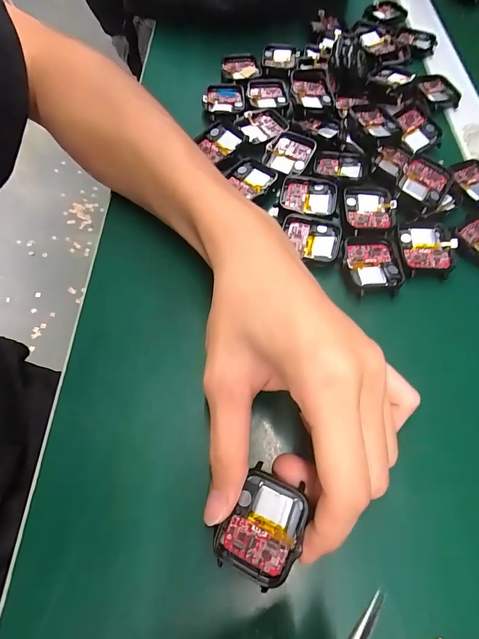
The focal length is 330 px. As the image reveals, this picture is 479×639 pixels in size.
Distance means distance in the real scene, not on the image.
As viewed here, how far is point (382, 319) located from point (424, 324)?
3.1 centimetres

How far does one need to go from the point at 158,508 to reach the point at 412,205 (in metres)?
0.283

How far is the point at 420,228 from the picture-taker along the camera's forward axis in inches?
9.32

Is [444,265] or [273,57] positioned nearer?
[444,265]

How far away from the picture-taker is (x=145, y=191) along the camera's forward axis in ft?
0.750

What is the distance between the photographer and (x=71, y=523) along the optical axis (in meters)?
0.214

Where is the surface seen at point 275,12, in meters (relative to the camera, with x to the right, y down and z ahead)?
(0.043, -0.353, 0.394)

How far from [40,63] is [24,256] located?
3.636ft

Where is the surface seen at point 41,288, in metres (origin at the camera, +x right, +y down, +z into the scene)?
(-0.647, -0.098, 1.129)

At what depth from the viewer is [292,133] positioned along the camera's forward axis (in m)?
0.283

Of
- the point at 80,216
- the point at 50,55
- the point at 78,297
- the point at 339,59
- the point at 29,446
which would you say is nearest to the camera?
the point at 50,55

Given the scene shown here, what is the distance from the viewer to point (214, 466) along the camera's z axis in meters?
0.156

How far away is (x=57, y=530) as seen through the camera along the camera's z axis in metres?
0.210

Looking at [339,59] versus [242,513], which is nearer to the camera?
[242,513]

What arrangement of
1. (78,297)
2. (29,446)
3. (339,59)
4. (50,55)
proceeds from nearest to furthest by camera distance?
(50,55) → (339,59) → (29,446) → (78,297)

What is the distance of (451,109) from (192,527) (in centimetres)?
42.3

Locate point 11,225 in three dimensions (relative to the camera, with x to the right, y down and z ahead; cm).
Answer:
(-82.7, -33.6, 126.4)

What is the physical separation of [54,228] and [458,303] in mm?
1376

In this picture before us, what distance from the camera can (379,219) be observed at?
0.244 meters

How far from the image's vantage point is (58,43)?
0.265 m

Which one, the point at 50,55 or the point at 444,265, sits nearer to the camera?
the point at 444,265

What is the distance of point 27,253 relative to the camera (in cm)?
119.8

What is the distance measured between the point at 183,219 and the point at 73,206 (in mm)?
1320
